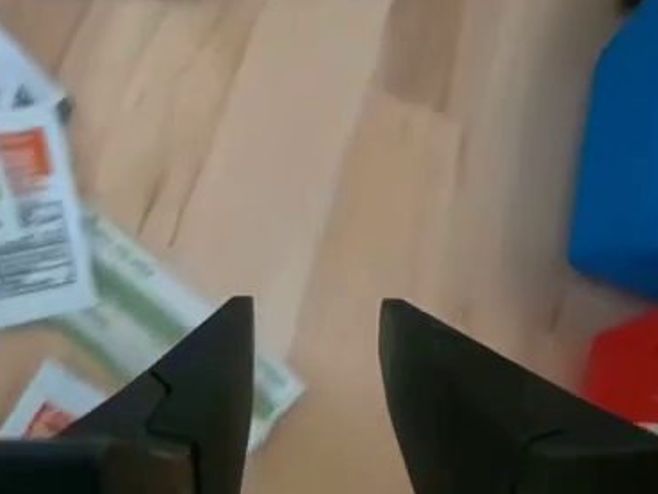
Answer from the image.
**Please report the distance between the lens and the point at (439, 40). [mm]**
218 millimeters.

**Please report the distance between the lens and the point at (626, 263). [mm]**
183 millimeters.

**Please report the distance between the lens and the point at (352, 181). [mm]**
196 millimeters.

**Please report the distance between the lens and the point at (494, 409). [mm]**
69 millimeters.

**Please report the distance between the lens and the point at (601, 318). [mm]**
213 millimeters.

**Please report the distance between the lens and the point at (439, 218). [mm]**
203 millimeters.

